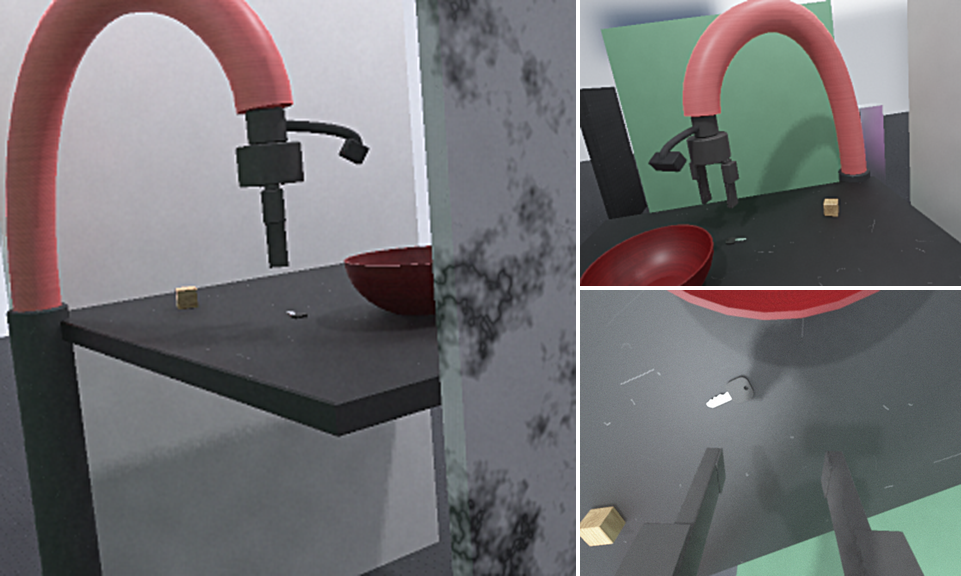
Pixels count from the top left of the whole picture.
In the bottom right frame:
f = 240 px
The cube near x=601, y=526 is how far from the camera? [mm] Return JSON.
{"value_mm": 262}
Tell which is farther away: the spot at pixel x=797, y=491 or the key near x=734, y=392. Return JSON.
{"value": "spot at pixel x=797, y=491"}
What's the distance to the spot at pixel x=884, y=442 from the camera position? [mm] Return JSON.
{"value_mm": 231}
So how far away from us is the spot at pixel x=859, y=400 in this picture? [mm] Return JSON.
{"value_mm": 209}
How far back from the lens is the spot at pixel x=728, y=414? [mm] Return JSON.
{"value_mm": 218}
